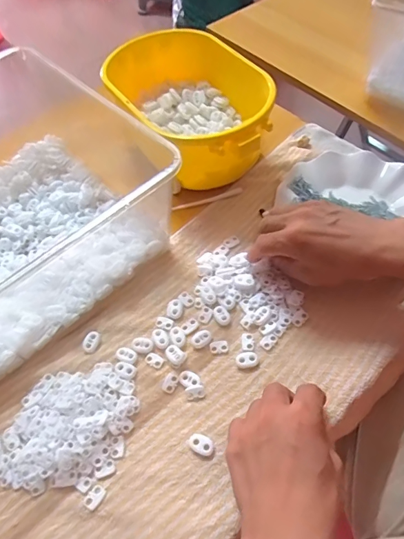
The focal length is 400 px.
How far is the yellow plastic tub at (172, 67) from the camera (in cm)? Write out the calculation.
Endpoints: (138, 36), (243, 175)
Actual span ≈ 23.0 cm
Span in the image = sqrt((243 - 138)^2 + (175 - 36)^2) = 174 px
Distance = focal length * actual span / span in the image = 400 * 23.0 / 174 = 52.9 cm
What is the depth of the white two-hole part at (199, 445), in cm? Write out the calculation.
Endpoints: (188, 445), (214, 445)
Actual span ≈ 2.3 cm
Span in the image = 214 - 188 = 26 px
Distance = focal length * actual span / span in the image = 400 * 2.3 / 26 = 35.4 cm
